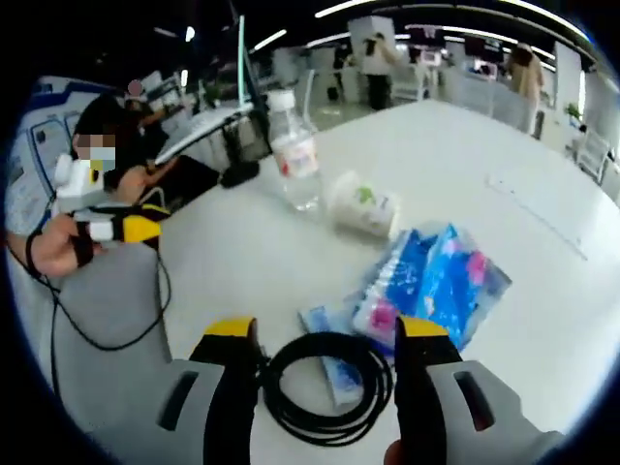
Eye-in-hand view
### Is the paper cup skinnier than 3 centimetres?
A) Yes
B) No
B

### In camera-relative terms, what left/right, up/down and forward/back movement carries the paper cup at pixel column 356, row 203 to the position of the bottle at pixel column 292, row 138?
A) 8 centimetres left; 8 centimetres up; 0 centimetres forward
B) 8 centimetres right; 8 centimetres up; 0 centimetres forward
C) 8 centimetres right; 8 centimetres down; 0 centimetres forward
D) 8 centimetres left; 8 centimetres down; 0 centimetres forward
A

